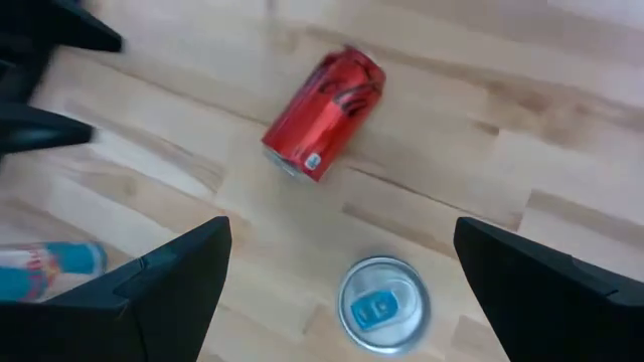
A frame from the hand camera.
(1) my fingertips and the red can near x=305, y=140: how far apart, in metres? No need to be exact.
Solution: 0.18 metres
